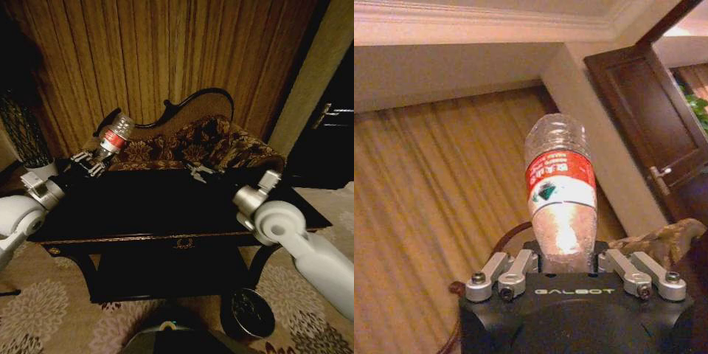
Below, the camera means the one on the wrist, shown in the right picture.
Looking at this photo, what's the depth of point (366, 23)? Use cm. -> 161.6 centimetres
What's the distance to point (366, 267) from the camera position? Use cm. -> 187.3 centimetres
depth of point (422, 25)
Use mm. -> 1782 millimetres
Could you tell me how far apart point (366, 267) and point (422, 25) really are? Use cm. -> 152.6 centimetres
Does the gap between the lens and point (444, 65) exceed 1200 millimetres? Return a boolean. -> True
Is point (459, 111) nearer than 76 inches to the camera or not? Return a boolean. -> False
